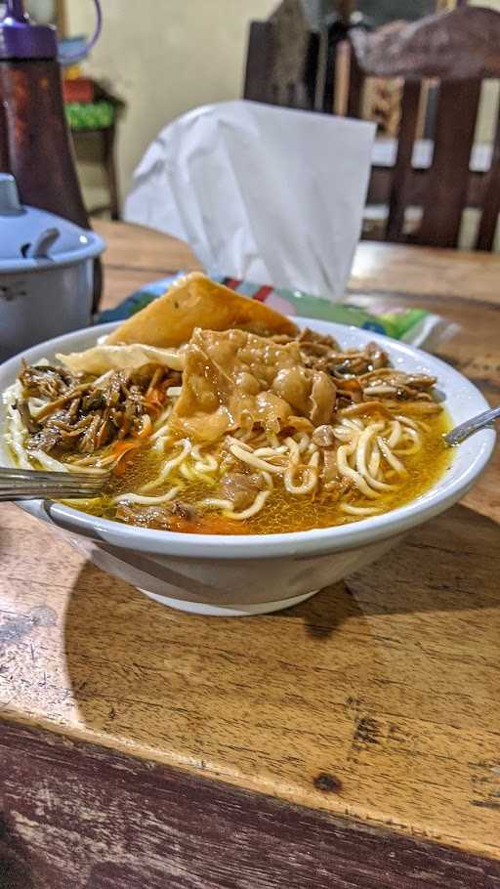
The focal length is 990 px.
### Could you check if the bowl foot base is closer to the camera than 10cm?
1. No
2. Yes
1

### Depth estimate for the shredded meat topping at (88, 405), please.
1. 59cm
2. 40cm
2

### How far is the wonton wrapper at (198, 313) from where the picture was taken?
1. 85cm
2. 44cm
2

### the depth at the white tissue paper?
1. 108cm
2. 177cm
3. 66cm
3

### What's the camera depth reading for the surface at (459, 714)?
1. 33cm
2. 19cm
1

